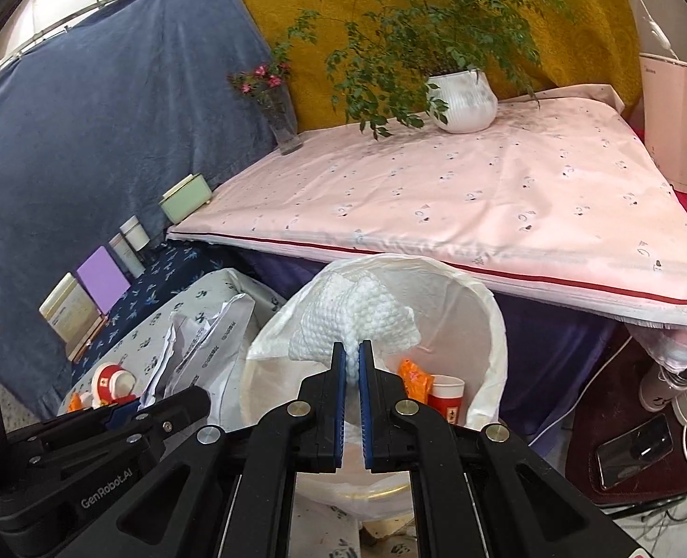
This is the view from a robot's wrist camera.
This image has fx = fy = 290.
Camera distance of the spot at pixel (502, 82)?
55.9 centimeters
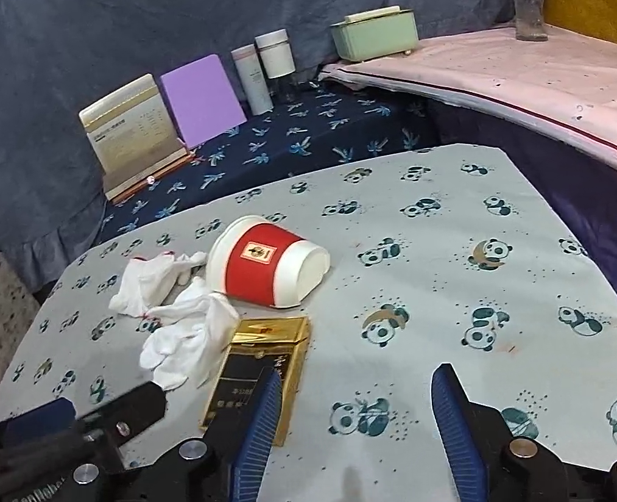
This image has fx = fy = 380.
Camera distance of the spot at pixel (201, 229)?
44.8 centimeters
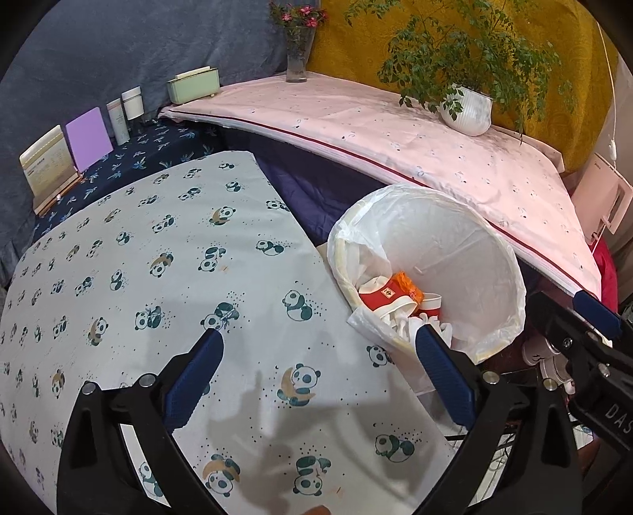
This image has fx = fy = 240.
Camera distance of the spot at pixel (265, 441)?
13.9 centimeters
